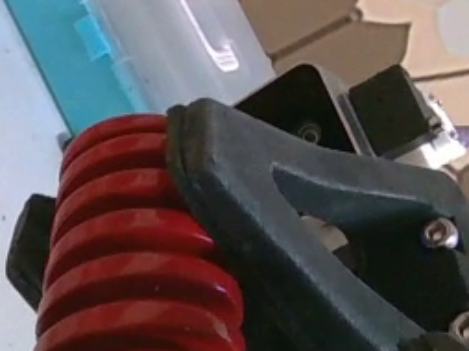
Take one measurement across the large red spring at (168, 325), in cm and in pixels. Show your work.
Real size: about 2.7 cm
Opposite edges: (41, 304), (240, 337)
Size in pixels = sqrt((240 - 41)^2 + (337 - 304)^2) = 202 px
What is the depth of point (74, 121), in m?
0.562
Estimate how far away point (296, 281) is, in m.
0.100
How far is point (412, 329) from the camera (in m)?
0.112
